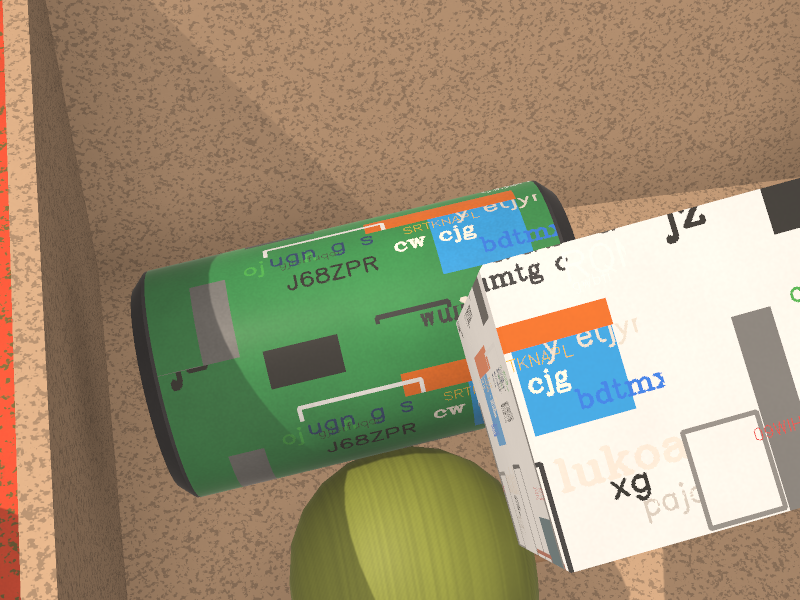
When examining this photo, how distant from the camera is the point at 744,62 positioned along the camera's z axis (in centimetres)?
53.2

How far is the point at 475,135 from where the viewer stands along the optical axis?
0.531 meters

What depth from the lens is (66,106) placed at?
1.582 feet

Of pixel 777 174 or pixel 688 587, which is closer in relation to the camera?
pixel 688 587

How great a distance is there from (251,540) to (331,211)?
0.465 feet

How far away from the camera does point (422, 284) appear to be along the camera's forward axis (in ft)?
1.235

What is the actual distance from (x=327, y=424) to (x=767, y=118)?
0.860 ft

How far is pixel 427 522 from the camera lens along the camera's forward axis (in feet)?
1.235

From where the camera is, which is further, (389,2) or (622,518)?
(389,2)

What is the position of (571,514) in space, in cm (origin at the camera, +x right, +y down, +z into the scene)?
(3.3, 4.1, 27.1)

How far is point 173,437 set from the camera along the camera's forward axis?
37.5 centimetres

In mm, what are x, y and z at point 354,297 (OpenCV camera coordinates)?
(-12, -1, 376)

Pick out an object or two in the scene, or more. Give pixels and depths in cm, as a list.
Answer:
- can (325, 339): 37.4 cm

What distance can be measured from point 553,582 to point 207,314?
15.2 cm

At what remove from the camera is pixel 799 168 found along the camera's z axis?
0.581 meters

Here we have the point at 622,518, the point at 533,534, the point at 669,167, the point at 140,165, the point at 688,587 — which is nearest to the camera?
the point at 622,518

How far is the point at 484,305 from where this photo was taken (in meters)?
0.286

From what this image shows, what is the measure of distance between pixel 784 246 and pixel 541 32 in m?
0.240
